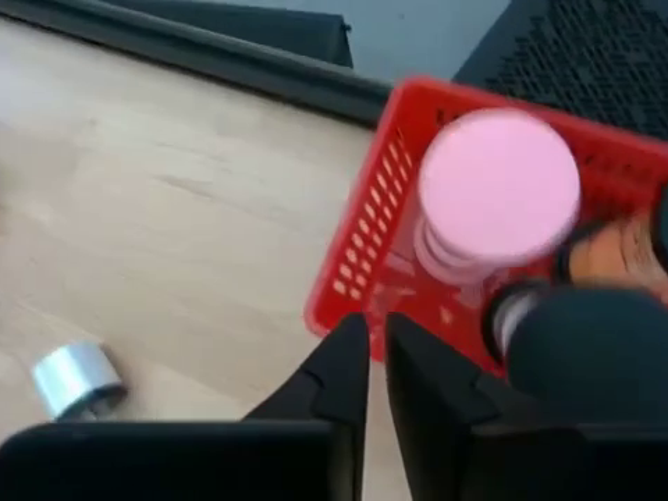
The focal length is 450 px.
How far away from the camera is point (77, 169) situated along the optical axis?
0.268m

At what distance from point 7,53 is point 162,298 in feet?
0.652

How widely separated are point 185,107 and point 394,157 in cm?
13.9

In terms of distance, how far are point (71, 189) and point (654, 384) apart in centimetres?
29.0

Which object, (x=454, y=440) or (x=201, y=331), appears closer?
(x=454, y=440)

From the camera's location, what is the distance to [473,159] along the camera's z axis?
131 millimetres

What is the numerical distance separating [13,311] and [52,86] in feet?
0.458

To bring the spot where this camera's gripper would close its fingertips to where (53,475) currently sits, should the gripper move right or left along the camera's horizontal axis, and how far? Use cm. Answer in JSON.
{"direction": "left", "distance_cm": 3.2}

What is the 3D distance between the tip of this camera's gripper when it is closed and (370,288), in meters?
0.109

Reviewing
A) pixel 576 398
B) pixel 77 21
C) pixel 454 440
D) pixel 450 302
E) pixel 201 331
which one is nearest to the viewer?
pixel 454 440

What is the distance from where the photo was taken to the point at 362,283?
20.7 centimetres

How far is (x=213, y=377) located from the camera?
235 millimetres

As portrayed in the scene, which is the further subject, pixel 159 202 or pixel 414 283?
pixel 159 202

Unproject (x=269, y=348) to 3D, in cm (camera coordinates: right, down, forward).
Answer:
(-3.3, 5.0, 23.2)

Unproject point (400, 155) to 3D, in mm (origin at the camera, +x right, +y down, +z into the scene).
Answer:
(28, -40, 193)

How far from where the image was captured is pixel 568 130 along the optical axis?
17.2 centimetres

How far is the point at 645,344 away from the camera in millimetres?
113

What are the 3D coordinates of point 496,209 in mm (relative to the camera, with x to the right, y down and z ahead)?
(46, -12, 128)

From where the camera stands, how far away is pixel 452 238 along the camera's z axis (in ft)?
0.424

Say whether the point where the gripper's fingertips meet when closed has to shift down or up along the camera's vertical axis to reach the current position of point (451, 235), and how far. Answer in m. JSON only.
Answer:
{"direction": "up", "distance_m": 0.024}

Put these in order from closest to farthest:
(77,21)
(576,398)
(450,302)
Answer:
(576,398), (450,302), (77,21)

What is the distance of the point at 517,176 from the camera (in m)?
0.127

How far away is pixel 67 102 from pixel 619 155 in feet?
0.977

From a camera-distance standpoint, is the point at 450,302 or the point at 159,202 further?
the point at 159,202

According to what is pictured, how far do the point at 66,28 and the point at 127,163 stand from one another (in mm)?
94

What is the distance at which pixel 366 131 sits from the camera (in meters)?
0.241

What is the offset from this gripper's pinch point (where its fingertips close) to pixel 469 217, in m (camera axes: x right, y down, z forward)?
(0.029, -0.029, 0.020)
